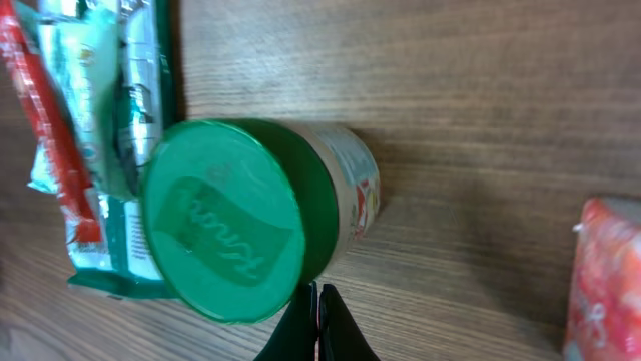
How much distance separates the camera from the spot at (111, 99), in centimeters?
20.7 centimetres.

Based on this photo, what's the distance between the spot at (589, 40) and the spot at (266, 107), in centimeters?
14.5 centimetres.

Estimate depth: the spot at (192, 274). Answer in centimeters.
10.8 centimetres.

What is the depth value of the spot at (589, 40), in centimeters?
12.0 centimetres.

